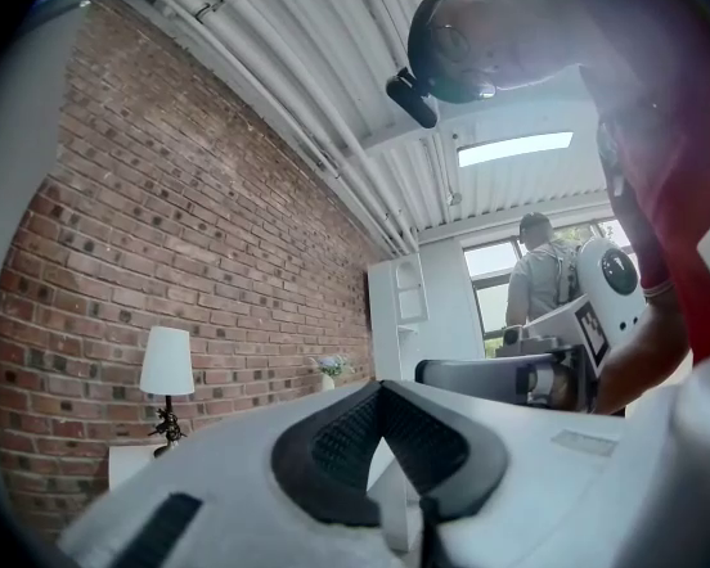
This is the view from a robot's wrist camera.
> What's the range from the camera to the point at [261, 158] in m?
1.05
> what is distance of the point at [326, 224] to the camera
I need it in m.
1.58
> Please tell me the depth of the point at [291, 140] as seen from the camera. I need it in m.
1.28
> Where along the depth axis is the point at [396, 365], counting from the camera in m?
1.60
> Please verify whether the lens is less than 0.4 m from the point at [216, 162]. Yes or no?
no
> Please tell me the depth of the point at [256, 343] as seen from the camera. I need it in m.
0.84
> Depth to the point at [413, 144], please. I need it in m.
1.66
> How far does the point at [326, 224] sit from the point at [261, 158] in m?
0.69
